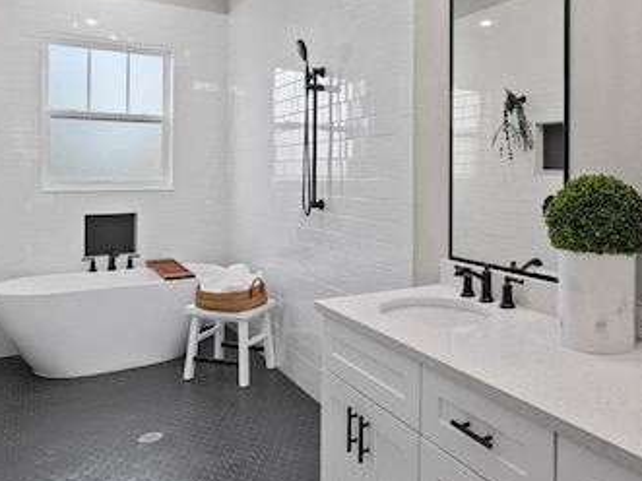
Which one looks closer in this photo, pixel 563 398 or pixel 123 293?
pixel 563 398

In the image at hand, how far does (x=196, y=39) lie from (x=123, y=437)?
10.4 ft

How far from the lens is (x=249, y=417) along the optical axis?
11.4ft

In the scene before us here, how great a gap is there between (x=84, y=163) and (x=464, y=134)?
3.66 meters

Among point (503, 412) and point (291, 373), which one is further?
point (291, 373)

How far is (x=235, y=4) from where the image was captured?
4.93 m

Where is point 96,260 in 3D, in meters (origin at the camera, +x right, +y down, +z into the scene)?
(-1.66, 0.12, 4.98)

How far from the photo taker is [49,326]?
4.17m

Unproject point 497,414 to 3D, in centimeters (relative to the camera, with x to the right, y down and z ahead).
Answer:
(39, 38, 128)

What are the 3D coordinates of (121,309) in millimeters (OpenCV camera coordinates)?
(-1265, 428, 4289)

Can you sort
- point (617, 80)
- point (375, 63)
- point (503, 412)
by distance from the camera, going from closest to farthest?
point (503, 412)
point (617, 80)
point (375, 63)

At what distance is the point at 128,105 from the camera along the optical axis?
5039 mm

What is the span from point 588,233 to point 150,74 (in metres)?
4.41

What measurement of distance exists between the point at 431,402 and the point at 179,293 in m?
3.14

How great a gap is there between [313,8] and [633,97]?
242cm

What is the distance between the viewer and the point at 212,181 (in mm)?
5279

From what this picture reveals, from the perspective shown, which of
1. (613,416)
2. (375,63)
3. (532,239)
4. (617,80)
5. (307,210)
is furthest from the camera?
(307,210)

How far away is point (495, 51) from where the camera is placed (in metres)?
2.02

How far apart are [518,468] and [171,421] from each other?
2598 millimetres

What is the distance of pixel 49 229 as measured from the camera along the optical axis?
4.88 meters

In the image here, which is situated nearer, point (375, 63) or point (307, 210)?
point (375, 63)

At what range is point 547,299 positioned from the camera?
1860 millimetres

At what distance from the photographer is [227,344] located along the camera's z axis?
14.4 ft
